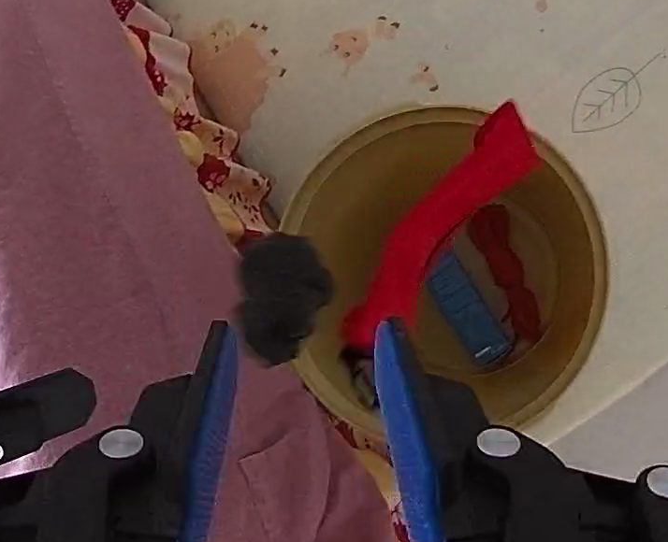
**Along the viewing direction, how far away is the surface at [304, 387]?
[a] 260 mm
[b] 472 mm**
[b] 472 mm

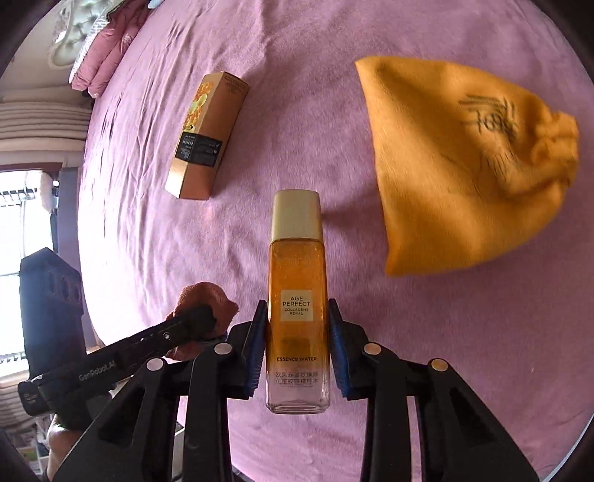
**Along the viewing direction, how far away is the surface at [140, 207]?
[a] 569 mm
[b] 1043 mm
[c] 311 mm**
[c] 311 mm

